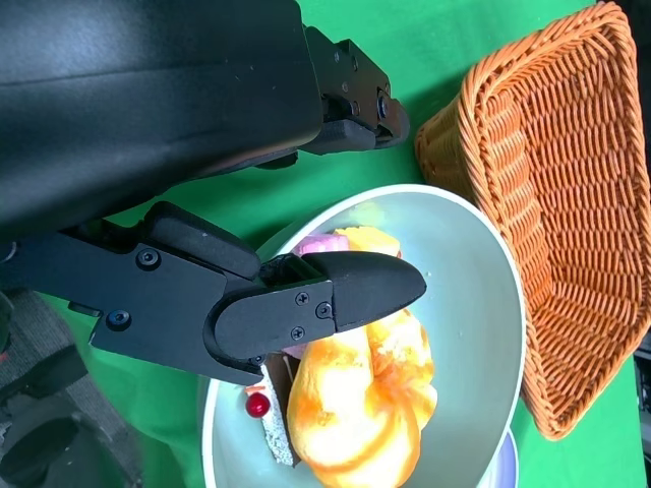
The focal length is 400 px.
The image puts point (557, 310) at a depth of 16 inches.
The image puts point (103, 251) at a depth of 3 inches.
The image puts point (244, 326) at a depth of 4 inches.
